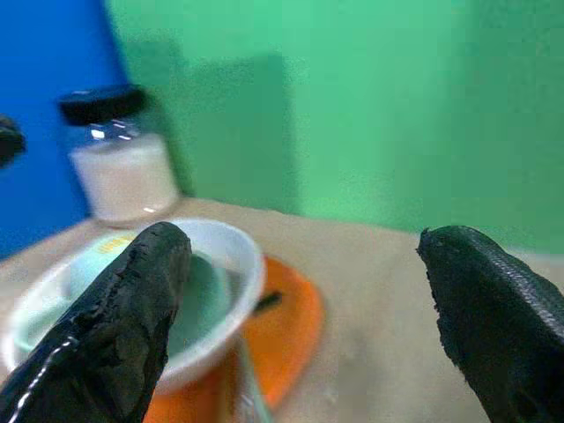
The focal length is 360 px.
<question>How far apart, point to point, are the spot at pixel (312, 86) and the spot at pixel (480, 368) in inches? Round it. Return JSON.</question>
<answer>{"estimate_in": 12}</answer>
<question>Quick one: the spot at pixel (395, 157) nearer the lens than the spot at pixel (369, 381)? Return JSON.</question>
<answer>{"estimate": false}</answer>
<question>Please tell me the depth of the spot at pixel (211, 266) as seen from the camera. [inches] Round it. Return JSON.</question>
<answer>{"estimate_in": 10}</answer>
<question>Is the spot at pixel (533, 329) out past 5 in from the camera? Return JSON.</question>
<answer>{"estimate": false}</answer>
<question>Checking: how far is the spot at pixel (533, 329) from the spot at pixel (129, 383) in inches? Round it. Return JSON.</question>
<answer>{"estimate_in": 3}</answer>
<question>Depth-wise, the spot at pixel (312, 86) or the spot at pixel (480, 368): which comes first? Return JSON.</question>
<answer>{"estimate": "spot at pixel (480, 368)"}</answer>
